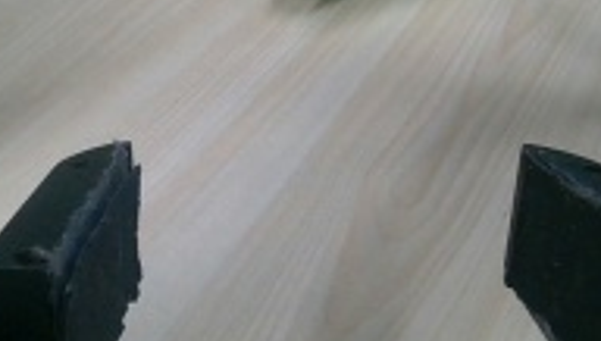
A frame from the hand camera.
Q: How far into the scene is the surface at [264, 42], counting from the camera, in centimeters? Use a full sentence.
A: In this image, the depth of the surface at [264, 42] is roughly 26 centimeters.
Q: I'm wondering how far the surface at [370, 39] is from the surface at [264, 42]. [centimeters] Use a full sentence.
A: A straight line from the surface at [264, 42] to the surface at [370, 39] would be 4 centimeters long.
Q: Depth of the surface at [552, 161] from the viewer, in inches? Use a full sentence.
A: Seen from the camera, the surface at [552, 161] lies at a depth of 4 inches.
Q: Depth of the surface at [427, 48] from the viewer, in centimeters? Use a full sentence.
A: The camera sees the surface at [427, 48] at a depth of 27 centimeters.
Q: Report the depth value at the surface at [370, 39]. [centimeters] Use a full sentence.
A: The surface at [370, 39] sits 27 centimeters from the camera.
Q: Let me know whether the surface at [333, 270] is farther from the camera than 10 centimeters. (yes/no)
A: yes
